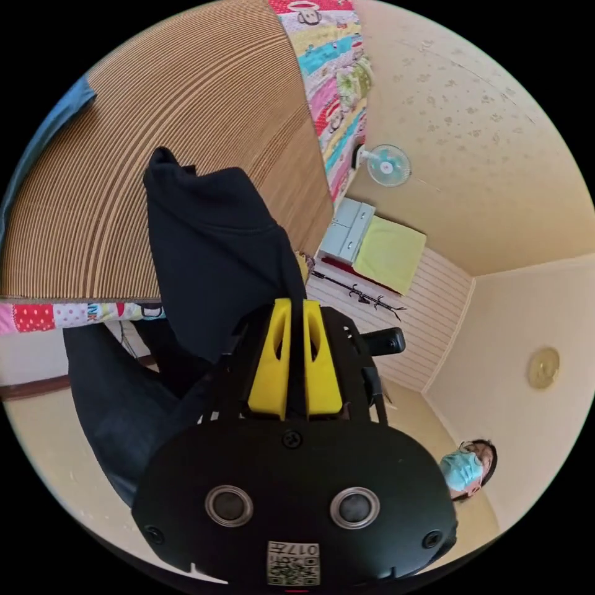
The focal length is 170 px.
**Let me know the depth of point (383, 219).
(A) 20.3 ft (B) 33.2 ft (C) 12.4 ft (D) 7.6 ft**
(D)

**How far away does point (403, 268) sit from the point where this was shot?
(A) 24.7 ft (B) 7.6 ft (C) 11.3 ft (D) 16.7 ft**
(B)

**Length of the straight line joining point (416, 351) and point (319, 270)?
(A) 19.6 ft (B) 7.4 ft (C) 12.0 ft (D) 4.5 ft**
(B)

